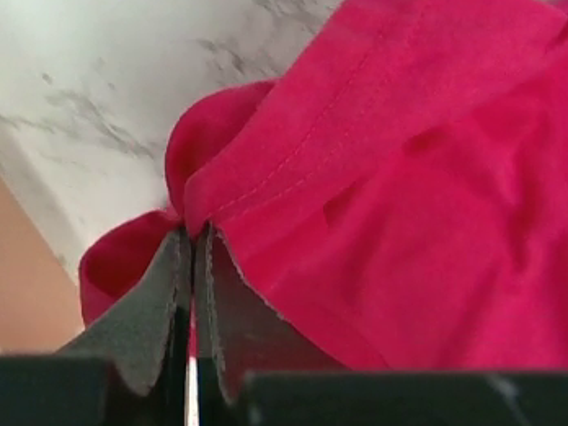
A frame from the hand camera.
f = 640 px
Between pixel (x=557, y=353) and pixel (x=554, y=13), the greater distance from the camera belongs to pixel (x=557, y=353).
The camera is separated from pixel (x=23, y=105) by 28.8 centimeters.
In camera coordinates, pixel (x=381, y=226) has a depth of 28.1 centimeters.
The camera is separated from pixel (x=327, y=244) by 27.2 centimeters.
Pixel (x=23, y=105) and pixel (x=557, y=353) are 26.8 centimeters apart.
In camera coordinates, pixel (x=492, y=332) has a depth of 29.6 centimeters.
